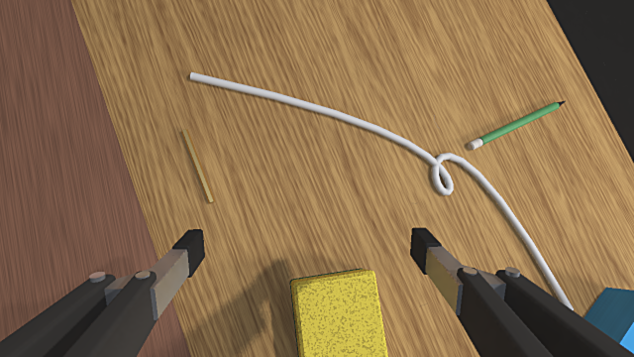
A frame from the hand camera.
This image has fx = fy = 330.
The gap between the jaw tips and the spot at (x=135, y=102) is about 17.4 centimeters.
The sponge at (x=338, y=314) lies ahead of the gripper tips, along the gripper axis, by 3.7 centimeters.
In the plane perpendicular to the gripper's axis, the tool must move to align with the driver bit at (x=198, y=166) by 7.8 centimeters to the left and 2.2 centimeters up.
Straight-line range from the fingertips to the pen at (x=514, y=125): 23.1 centimeters.
